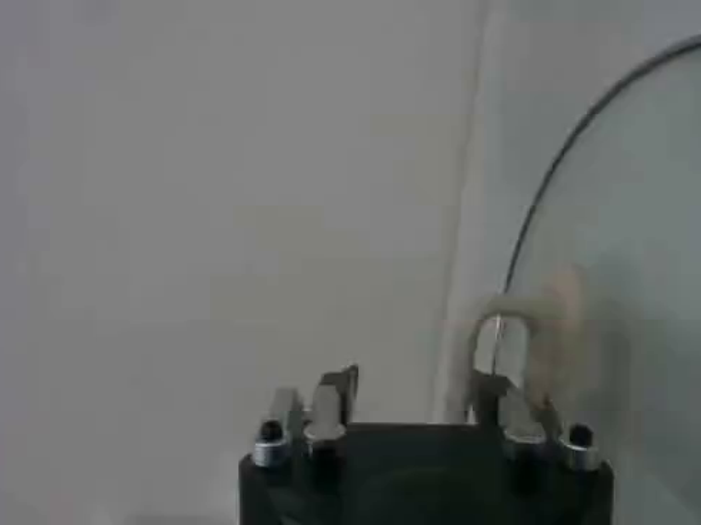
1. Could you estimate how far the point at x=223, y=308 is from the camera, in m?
Somewhere near 0.549 m.
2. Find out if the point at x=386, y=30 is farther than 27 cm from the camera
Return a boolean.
true
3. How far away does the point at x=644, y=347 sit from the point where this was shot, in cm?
Approximately 17.6 cm.
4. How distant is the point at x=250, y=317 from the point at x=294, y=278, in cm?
I get 6.8 cm.
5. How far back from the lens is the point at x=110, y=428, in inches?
The point at x=110, y=428 sits about 22.2 in away.
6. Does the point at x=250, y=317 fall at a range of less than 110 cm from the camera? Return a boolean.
true
